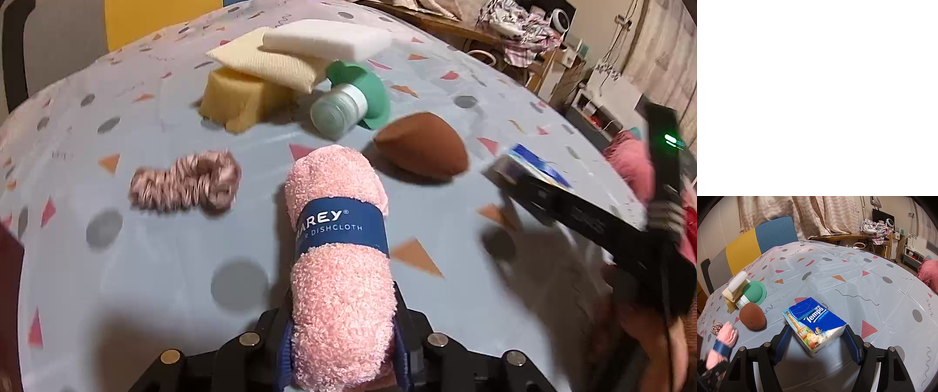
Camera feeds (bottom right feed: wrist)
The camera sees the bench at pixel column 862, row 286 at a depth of 18.2 cm.
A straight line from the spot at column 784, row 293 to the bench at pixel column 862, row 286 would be 17.8 cm long.
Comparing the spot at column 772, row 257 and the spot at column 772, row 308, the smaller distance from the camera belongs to the spot at column 772, row 308.
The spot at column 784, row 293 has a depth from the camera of 20.7 cm.
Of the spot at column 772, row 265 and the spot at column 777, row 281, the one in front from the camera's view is the spot at column 777, row 281.
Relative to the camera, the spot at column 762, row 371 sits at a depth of 4.2 cm.
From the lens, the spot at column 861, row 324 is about 12.4 cm away.
